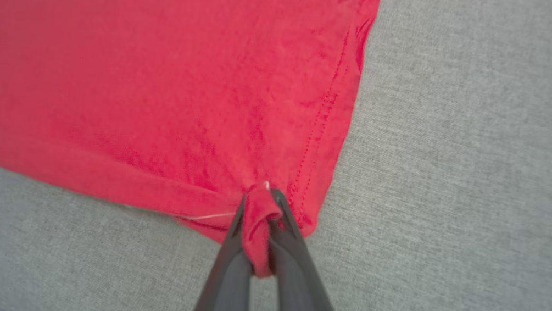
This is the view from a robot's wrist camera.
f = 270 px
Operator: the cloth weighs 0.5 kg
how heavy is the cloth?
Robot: 0.5 kg
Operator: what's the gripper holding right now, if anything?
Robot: a bit of red fabric
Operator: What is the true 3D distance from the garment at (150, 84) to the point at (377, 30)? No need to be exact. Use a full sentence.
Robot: The vector from the garment at (150, 84) to the point at (377, 30) has a length of 139 mm.
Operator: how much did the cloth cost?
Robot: can't tell what it cost from a photo.
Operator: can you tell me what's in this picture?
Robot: a dark gripper is pinching the edge of a piece of red fabric that's lying on a grey woven-looking surface.
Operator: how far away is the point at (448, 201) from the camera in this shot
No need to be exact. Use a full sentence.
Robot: Along the camera's viewing axis, the point at (448, 201) is 132 mm out.
